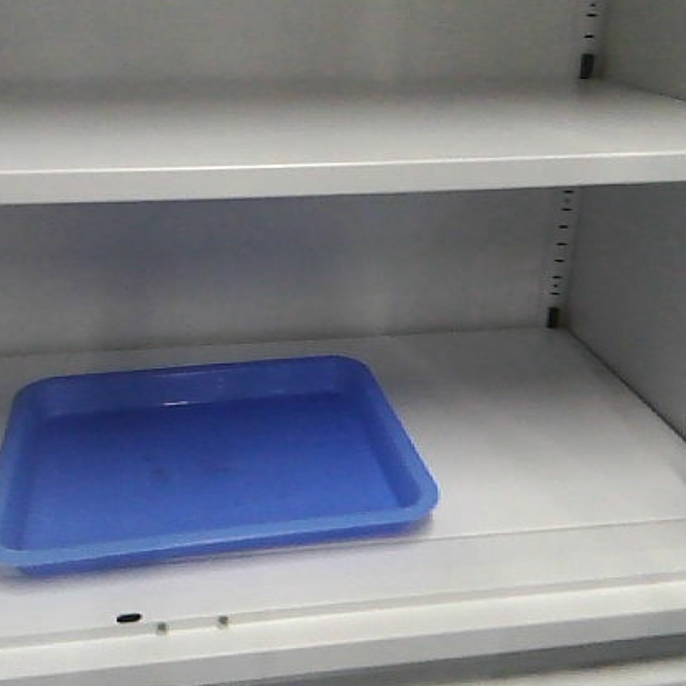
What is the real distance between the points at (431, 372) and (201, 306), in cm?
27.6
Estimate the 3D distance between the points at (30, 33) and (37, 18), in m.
0.015
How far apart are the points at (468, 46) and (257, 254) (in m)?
0.313
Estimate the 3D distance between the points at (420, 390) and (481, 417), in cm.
7.3
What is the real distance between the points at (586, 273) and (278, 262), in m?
0.335
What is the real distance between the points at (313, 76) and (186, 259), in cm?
23.6
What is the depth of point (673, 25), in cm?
67.9
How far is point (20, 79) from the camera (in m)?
0.798
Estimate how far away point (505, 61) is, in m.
0.864
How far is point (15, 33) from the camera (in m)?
0.783
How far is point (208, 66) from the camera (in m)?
0.822
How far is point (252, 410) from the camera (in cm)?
77.2
